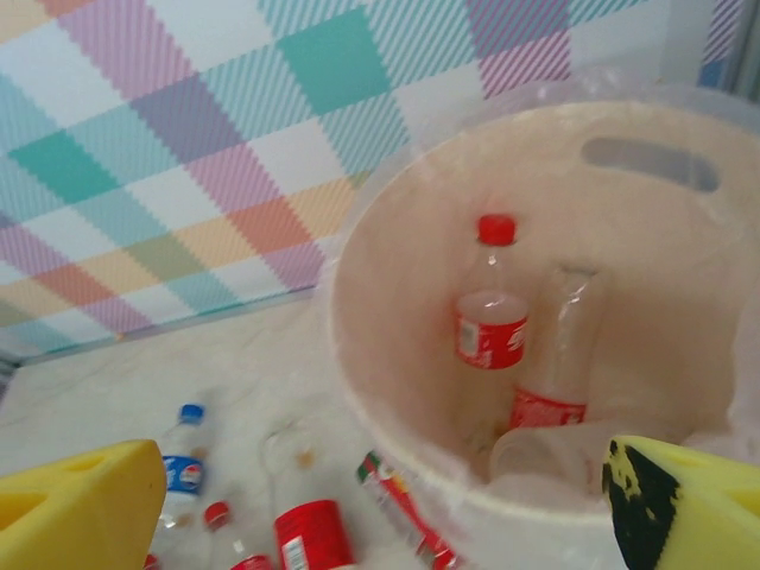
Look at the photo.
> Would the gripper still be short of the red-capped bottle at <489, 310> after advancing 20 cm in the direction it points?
Yes
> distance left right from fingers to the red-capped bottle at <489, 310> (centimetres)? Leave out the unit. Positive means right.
9.6
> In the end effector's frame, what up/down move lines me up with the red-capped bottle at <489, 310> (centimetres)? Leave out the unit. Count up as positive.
-12.2
